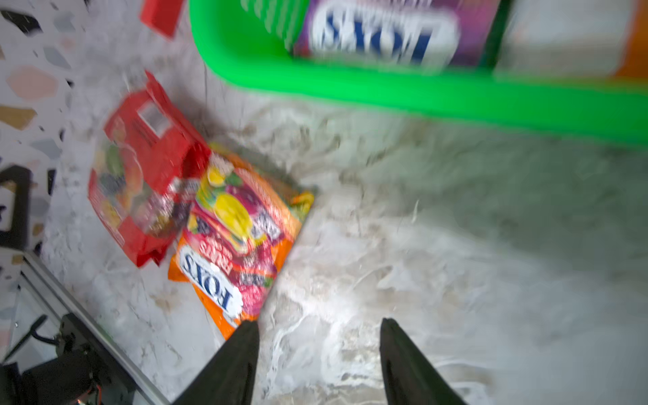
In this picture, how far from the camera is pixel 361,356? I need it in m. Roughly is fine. It's 0.20 meters away.
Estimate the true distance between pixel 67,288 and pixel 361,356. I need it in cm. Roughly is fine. 52 centimeters
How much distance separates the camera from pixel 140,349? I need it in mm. Somewhere near 314 millimeters.
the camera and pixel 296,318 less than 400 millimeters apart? yes
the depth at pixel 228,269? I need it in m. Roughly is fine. 0.23 meters, roughly.
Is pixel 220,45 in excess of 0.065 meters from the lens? yes
